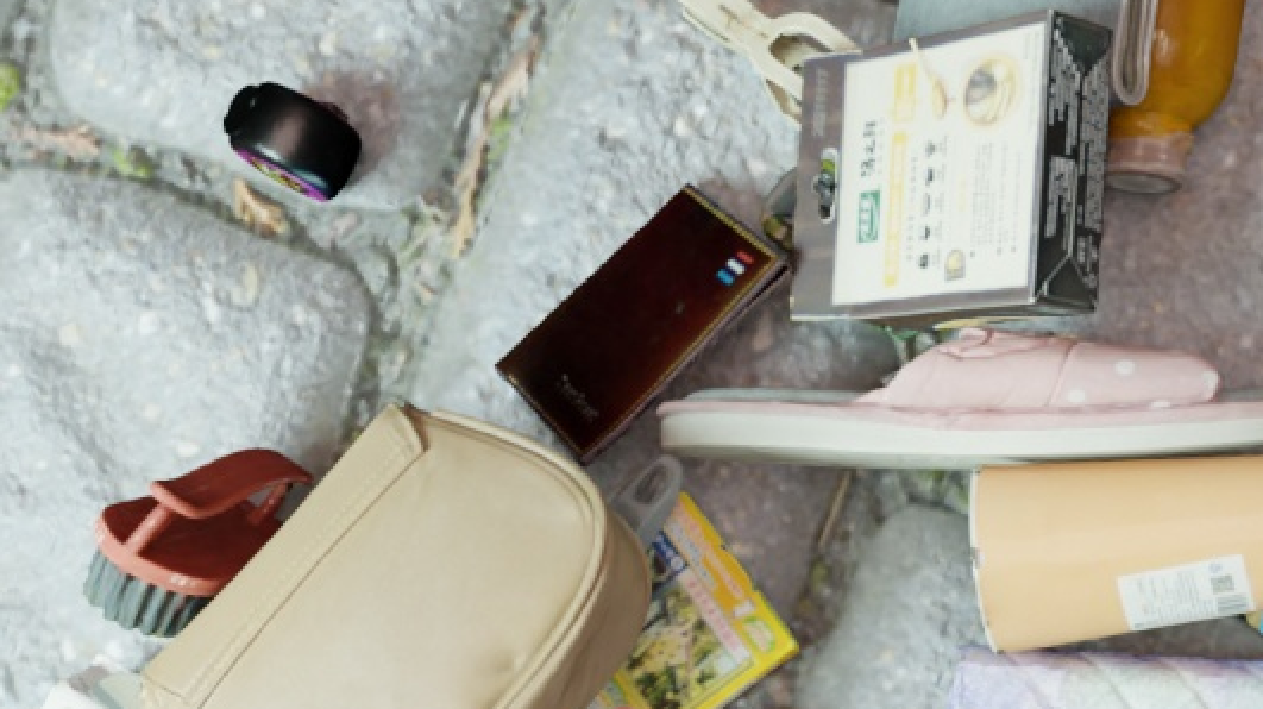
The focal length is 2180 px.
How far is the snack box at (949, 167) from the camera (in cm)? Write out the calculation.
Edge pixels: (797, 167), (1104, 167)
Real size ≈ 12.5 cm
Size in the image = 1104 - 797 = 307 px
Distance from the camera = focal length · real size / size in the image = 2180 · 12.5 / 307 = 88.8 cm
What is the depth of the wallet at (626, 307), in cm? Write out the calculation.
Edge pixels: (538, 419), (746, 223)
Real size ≈ 12.4 cm
Size in the image = √((746 - 538)² + (419 - 223)²) = 286 px
Distance from the camera = focal length · real size / size in the image = 2180 · 12.4 / 286 = 94.5 cm
